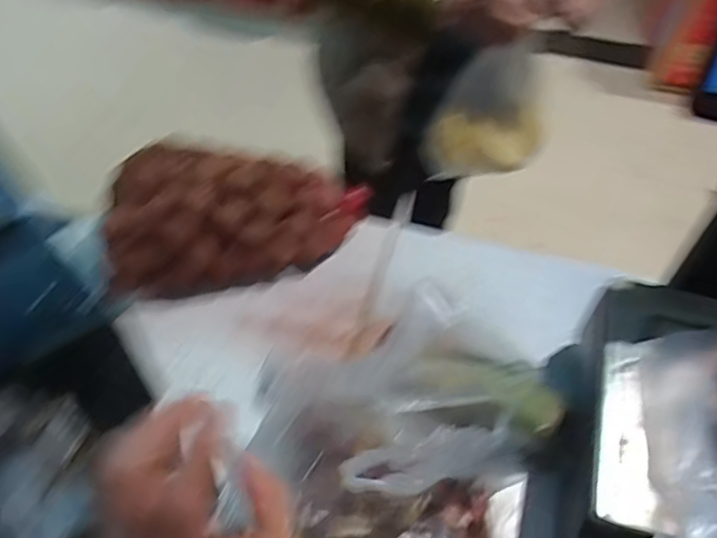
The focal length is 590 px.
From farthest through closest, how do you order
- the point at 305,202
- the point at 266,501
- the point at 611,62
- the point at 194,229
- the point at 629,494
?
1. the point at 611,62
2. the point at 305,202
3. the point at 194,229
4. the point at 629,494
5. the point at 266,501

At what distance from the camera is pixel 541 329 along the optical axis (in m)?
0.829

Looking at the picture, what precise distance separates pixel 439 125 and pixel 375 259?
26.9 cm

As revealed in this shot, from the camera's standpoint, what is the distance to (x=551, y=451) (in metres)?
0.666

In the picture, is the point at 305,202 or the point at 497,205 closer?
the point at 305,202

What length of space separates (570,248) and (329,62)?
1281 millimetres

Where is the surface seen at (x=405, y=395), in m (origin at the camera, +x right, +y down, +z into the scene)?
(0.048, 0.127, 0.595)

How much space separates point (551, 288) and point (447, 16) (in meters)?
0.425

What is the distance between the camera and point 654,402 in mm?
554

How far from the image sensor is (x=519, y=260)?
0.842 metres

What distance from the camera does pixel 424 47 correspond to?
0.961m

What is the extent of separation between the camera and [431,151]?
101.1 cm

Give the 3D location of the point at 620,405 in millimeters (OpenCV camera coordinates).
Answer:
(259, 135, 570)

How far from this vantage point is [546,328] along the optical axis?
82.7 cm

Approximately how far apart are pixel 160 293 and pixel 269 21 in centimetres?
222.1

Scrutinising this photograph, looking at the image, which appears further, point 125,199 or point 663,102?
point 663,102

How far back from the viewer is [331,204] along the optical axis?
90.8 centimetres

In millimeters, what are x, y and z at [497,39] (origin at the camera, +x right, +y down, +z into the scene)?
(204, -336, 854)

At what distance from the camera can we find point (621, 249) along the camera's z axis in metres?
1.975

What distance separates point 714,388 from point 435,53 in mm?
664

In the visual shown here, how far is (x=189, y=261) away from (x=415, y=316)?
0.308 meters

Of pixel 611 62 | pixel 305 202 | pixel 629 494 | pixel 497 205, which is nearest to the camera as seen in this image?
pixel 629 494

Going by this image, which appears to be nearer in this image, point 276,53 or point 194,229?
point 194,229
